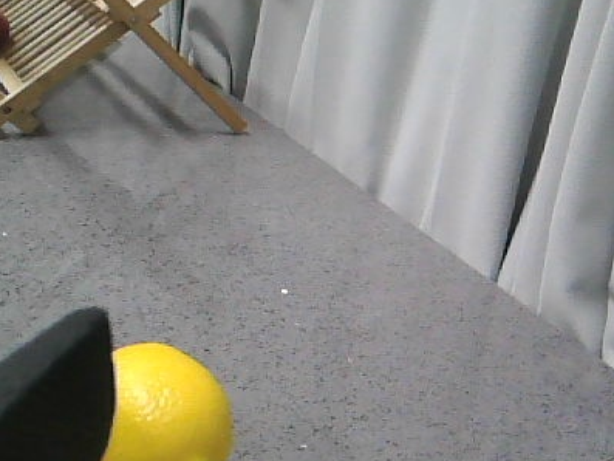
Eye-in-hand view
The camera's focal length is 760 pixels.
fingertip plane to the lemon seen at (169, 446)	17 centimetres
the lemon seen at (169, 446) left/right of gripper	left
